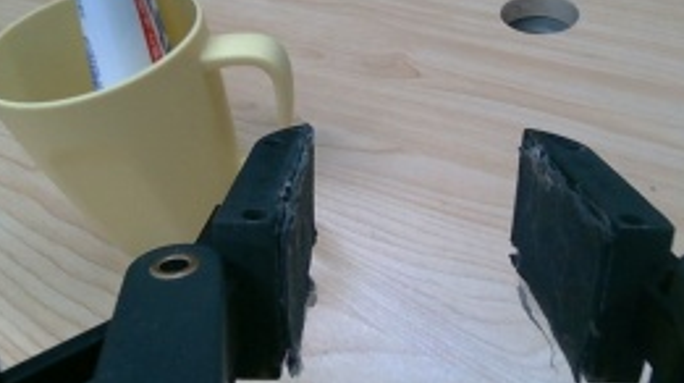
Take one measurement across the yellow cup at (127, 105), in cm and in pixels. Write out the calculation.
Real size ≈ 8.4 cm
Opposite edges: (52, 181), (206, 27)
Apparent size = √((206 − 52)² + (181 − 27)²) = 218 px
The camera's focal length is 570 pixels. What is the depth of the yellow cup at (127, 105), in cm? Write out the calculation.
Distance from the camera = focal length × real size ÷ apparent size = 570 × 8.4 ÷ 218 = 22.0 cm
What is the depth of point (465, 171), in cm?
28.2
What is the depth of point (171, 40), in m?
0.255
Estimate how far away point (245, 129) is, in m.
0.326
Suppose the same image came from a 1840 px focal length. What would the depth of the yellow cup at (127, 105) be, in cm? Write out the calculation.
Distance from the camera = focal length × real size ÷ apparent size = 1840 × 8.4 ÷ 218 = 70.9 cm
